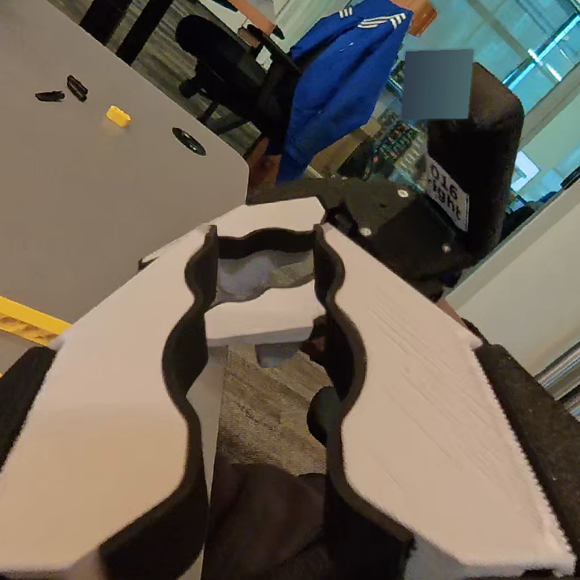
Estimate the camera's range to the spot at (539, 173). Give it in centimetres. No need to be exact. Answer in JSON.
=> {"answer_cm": 454}
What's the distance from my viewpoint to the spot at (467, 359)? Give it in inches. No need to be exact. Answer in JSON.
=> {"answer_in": 4}
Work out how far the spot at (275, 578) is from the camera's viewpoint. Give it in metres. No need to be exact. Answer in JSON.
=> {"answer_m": 0.23}
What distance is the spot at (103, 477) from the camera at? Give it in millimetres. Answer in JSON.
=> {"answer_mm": 72}
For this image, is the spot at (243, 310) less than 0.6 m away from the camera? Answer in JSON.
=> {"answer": true}
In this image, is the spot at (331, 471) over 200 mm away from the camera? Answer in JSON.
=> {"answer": false}
